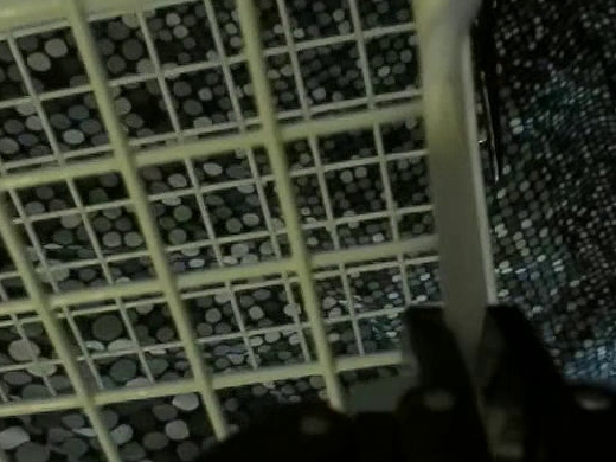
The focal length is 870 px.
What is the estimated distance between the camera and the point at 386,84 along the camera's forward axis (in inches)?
21.79

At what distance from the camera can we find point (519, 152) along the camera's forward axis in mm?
642

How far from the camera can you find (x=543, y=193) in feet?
2.182

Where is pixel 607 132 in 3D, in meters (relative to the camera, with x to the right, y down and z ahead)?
(0.223, -0.073, 0.655)

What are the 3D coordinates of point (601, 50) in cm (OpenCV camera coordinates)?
(20.7, -12.7, 62.2)

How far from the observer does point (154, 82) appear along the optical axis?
21.40 inches

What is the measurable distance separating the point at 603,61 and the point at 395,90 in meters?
0.175

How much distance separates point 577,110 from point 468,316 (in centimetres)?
51.0

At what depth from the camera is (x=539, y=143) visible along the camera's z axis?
0.644 m

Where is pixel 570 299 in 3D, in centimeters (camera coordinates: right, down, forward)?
(21.7, 5.7, 71.8)

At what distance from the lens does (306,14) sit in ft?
1.750

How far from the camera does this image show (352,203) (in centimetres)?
58.0

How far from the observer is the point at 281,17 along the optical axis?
51.9 centimetres

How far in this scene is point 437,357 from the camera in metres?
0.144
